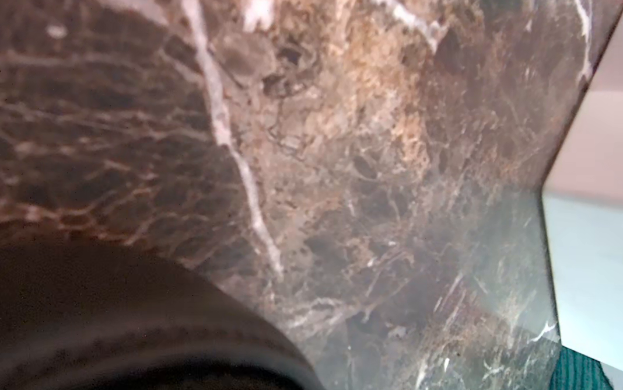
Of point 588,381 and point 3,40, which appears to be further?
point 588,381

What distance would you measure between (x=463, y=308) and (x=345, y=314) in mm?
118

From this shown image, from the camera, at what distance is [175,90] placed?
0.236 ft

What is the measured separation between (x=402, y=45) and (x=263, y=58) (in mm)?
59

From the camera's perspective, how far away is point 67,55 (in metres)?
0.057

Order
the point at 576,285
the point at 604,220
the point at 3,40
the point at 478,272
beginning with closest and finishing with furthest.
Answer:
the point at 3,40, the point at 478,272, the point at 604,220, the point at 576,285

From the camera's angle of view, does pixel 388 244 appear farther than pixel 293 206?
Yes

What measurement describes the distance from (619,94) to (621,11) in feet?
0.248

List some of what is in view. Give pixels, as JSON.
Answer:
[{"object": "belt", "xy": [86, 369]}]

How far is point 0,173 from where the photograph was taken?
5.2 cm

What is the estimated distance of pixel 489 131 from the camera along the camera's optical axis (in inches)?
8.10

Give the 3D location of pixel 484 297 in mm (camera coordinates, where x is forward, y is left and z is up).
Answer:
(257, -94, -55)

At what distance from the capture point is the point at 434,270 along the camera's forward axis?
195 millimetres

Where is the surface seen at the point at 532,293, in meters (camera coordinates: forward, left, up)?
(0.347, -0.158, -0.069)

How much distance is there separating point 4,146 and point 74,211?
0.048ft

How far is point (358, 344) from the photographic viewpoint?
15.3 centimetres

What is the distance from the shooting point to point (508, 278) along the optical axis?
28.7 cm

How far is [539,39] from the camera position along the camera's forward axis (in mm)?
226
